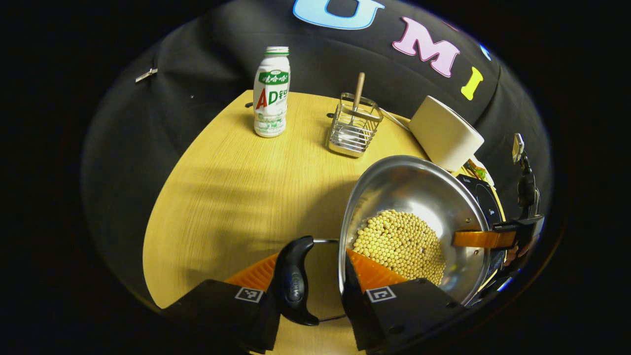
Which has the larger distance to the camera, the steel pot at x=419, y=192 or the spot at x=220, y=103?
The spot at x=220, y=103
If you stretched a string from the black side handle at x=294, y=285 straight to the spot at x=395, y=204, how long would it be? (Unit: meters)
Around 0.190 m
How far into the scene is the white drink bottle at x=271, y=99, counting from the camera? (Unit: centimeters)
Around 21.0 cm
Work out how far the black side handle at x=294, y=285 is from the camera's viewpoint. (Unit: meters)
Around 0.080 m
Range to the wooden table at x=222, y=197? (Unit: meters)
Around 0.182 m
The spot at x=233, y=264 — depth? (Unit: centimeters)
Around 13.4 cm
